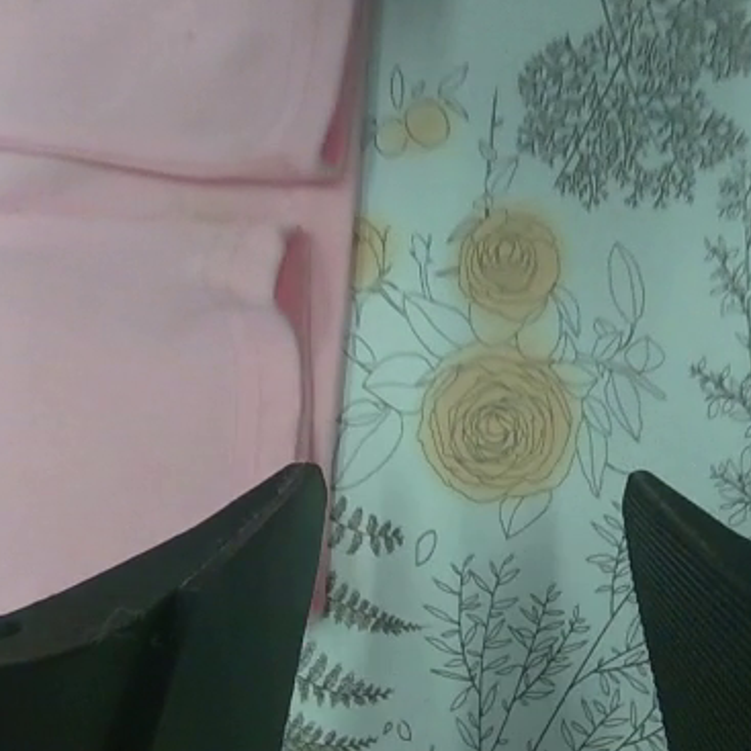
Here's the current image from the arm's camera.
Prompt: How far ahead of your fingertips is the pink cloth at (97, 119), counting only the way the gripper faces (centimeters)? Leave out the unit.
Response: 10.8

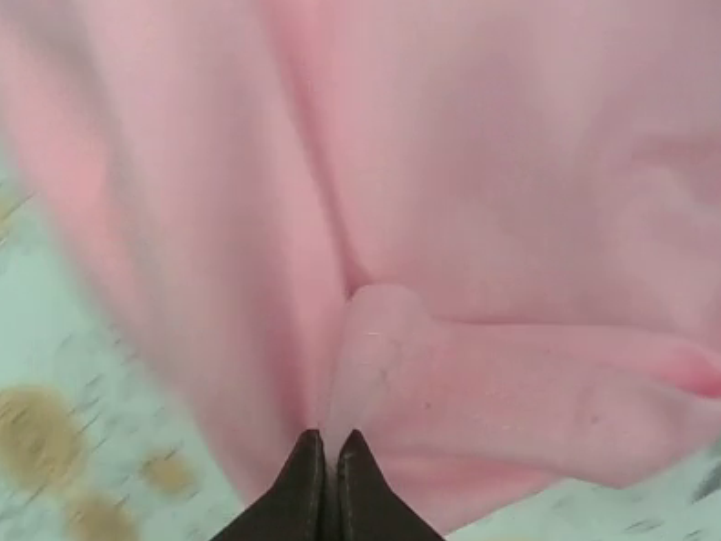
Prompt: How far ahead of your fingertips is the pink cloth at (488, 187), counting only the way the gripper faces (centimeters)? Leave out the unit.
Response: 7.7

